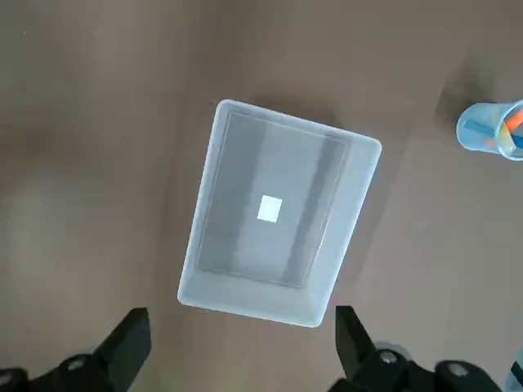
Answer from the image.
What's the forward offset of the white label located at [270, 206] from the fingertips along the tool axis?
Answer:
41.9 centimetres from the fingertips.
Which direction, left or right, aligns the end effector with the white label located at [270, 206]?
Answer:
Right!
